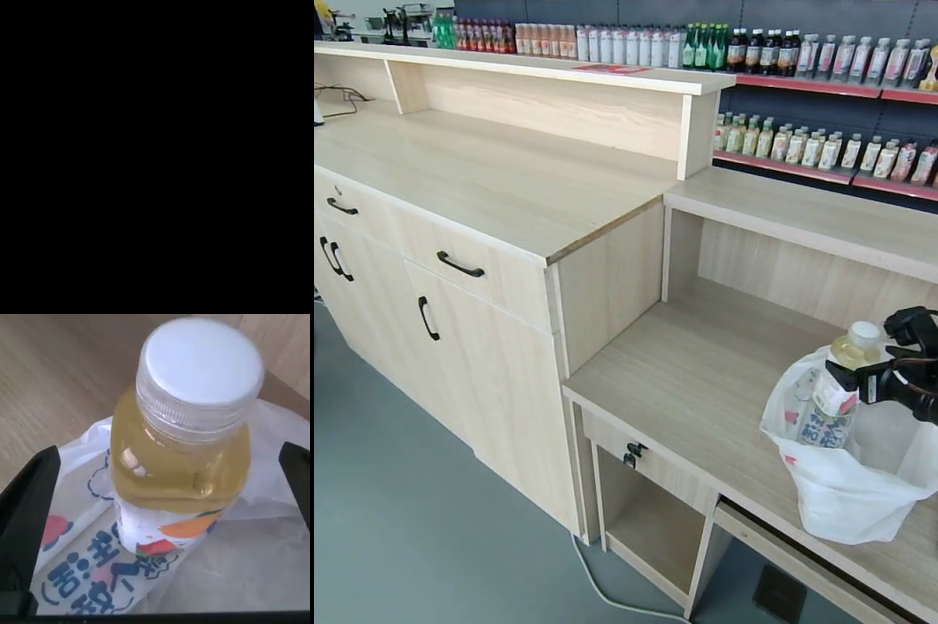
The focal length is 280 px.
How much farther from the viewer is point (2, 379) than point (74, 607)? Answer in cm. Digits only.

8.1

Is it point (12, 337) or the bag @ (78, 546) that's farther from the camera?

point (12, 337)

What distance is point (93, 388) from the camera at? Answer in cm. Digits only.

28.1

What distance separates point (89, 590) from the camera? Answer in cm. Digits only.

19.4

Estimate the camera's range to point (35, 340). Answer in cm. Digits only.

30.0

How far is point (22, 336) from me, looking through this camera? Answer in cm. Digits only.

30.0

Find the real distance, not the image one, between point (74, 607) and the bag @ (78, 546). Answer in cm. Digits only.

4.0

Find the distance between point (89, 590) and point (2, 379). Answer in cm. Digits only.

21.6

